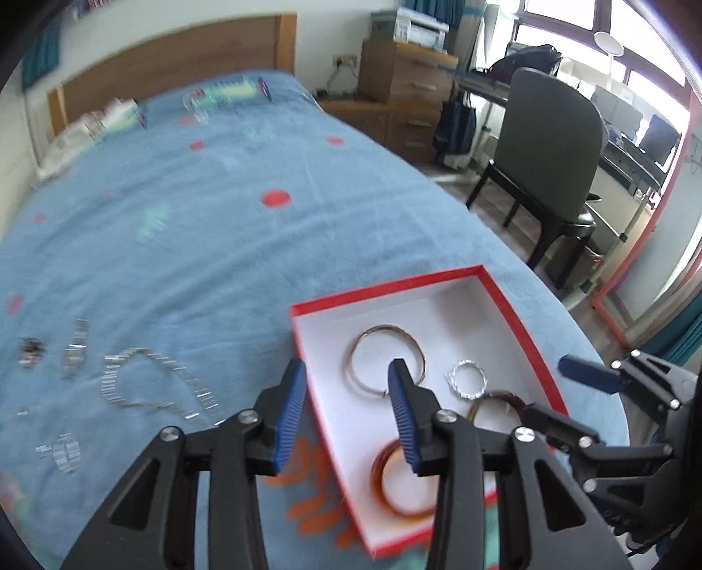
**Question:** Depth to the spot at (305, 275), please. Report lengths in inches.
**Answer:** 11.4

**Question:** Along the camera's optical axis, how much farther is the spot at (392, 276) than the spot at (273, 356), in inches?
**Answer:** 2.7

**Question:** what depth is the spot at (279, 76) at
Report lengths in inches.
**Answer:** 37.3

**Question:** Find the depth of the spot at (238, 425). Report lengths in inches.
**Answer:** 2.8

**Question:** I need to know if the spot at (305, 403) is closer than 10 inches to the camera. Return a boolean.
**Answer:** True

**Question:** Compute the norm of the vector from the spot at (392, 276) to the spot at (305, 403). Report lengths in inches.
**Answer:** 6.5

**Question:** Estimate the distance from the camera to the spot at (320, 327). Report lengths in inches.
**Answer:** 9.9

